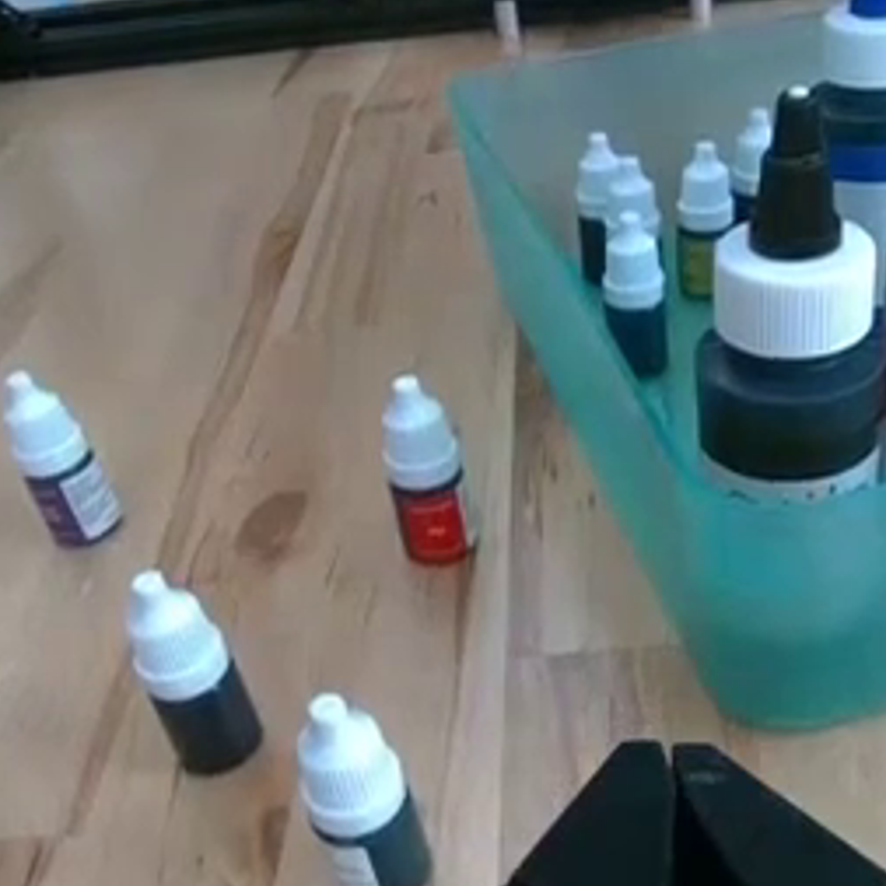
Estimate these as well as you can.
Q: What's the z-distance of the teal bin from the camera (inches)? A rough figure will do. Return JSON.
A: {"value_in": 8}
